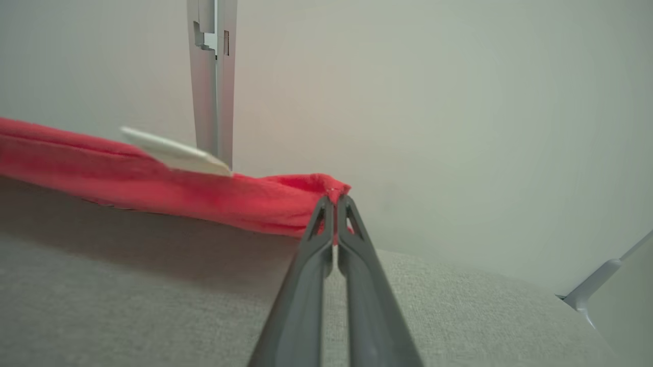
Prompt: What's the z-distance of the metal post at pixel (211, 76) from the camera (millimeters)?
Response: The depth is 436 mm.

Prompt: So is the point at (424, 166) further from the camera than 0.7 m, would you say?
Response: no

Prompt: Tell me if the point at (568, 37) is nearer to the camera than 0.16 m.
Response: no

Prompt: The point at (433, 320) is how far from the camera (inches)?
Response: Estimated at 8.2 in.

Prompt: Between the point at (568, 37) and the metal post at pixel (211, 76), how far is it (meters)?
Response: Close to 0.571 m.

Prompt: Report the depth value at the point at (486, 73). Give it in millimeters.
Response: I'd say 397 mm.

